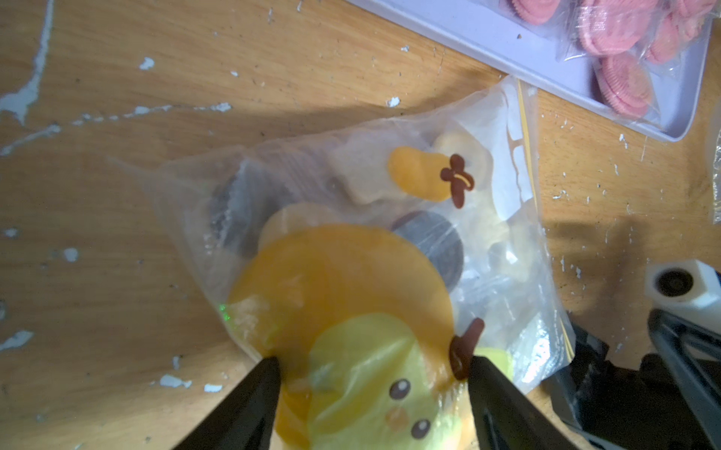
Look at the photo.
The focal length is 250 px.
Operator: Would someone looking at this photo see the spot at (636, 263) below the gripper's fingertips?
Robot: No.
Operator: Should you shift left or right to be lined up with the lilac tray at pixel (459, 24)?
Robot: Right.
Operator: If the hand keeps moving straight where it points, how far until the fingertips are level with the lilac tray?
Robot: About 10.1 cm.
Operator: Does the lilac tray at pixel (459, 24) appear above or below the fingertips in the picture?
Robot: Above.
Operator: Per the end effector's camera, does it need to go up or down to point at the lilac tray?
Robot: Up.
